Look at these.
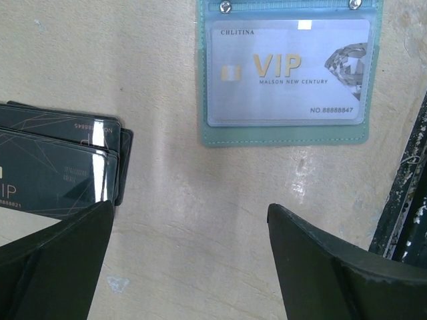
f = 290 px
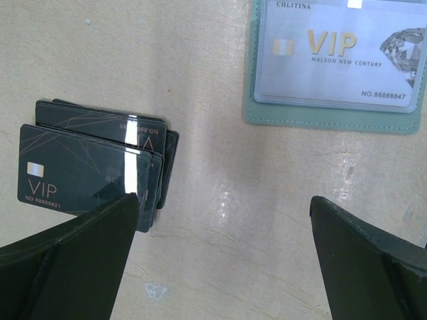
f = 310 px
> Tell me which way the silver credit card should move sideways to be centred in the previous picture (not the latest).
Left.
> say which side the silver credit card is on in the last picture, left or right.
Right.
